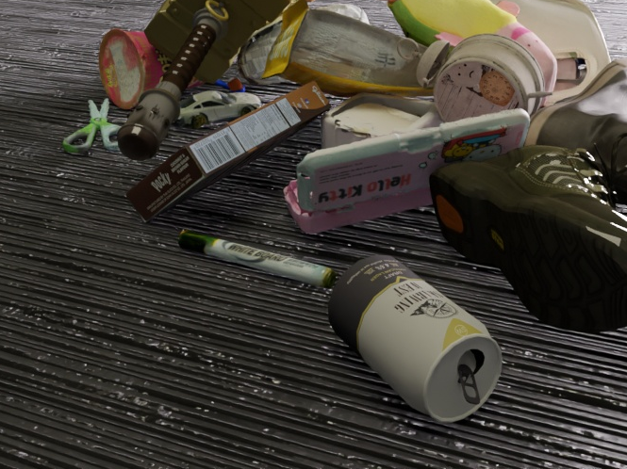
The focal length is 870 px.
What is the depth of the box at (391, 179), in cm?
74.5
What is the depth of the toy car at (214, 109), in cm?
100.0
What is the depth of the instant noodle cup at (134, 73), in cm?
107.1
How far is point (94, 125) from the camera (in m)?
0.97
